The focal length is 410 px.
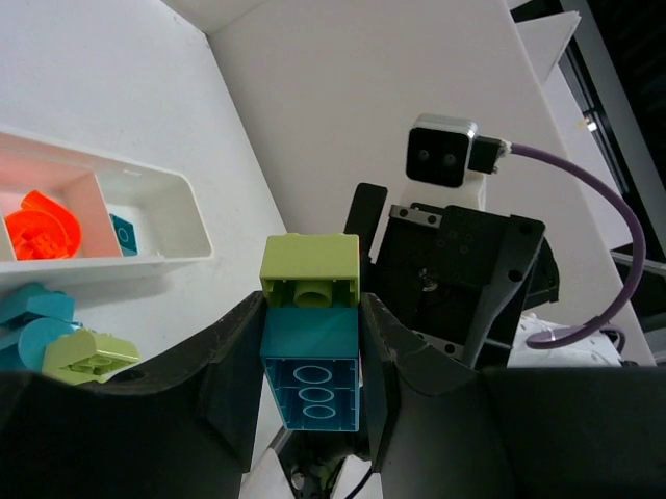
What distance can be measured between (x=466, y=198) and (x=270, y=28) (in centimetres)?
73.4

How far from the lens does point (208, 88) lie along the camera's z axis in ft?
2.374

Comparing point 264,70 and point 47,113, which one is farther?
point 264,70

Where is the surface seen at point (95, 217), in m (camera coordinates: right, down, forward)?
(-0.198, -0.031, 0.333)

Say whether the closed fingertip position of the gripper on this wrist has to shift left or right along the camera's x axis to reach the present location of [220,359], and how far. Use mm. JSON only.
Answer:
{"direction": "left", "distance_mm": 18}

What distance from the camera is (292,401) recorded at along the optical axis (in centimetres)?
16.6

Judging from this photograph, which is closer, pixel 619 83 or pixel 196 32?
pixel 196 32

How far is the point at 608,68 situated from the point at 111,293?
368.9 cm

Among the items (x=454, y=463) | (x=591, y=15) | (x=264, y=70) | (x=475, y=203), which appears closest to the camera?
(x=454, y=463)

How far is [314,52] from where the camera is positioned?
2.650 feet

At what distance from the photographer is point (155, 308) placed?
1.315 feet

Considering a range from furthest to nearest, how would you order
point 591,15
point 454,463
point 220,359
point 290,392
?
point 591,15
point 290,392
point 220,359
point 454,463

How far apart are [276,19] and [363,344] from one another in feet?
2.857

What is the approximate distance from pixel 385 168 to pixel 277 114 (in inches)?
9.98

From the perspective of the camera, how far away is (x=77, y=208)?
338 millimetres

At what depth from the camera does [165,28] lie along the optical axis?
0.657 m

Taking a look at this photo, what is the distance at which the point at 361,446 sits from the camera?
0.523 meters

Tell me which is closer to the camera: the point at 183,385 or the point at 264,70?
the point at 183,385

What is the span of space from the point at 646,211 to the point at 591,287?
2970 mm

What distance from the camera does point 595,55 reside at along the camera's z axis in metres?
2.960

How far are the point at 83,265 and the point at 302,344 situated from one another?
209mm

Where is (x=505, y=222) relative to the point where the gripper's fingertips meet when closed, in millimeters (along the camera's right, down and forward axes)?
(106, -35, 90)

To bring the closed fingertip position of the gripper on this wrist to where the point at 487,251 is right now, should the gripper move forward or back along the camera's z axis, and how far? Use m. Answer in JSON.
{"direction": "forward", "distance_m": 0.085}

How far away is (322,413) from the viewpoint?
0.551 ft

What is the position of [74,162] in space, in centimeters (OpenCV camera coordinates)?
(-20.2, -7.2, 31.2)

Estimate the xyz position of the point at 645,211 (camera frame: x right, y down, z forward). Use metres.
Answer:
(2.338, -0.331, 3.030)

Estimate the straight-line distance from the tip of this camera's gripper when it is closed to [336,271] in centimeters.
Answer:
2.3
